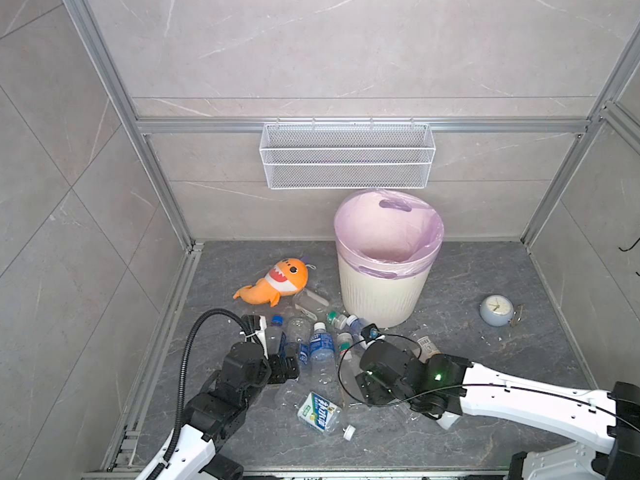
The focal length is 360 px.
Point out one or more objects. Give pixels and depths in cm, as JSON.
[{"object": "orange shark plush toy", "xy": [287, 276], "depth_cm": 102.1}, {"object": "cream ribbed trash bin", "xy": [384, 301], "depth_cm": 88.8}, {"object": "pink plastic bin liner", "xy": [386, 233], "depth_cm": 101.4}]
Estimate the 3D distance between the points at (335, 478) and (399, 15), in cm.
100.8
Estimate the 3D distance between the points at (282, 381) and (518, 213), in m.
0.94
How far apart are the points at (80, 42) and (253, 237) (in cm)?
66.8
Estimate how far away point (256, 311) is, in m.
1.05
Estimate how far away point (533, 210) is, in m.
1.18
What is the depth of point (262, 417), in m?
0.86
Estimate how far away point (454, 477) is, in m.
0.79
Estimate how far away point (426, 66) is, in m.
0.83
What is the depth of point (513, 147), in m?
1.00
